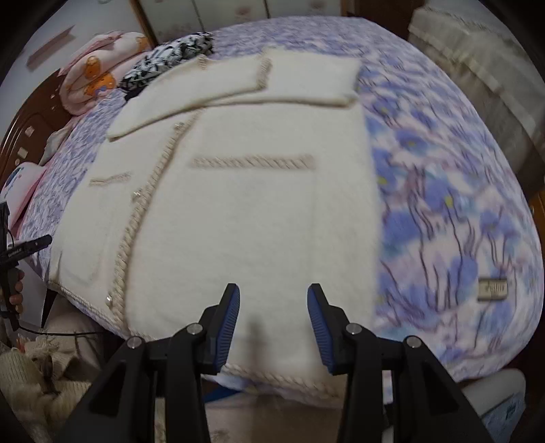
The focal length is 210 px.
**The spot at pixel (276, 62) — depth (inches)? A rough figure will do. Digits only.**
14

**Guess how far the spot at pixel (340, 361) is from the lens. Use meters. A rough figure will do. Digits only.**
0.06

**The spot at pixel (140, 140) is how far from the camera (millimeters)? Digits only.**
299

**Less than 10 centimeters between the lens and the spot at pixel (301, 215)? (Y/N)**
N.

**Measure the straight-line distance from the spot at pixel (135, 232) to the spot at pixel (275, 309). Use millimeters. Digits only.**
176

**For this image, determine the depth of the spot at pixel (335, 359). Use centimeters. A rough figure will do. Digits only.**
6

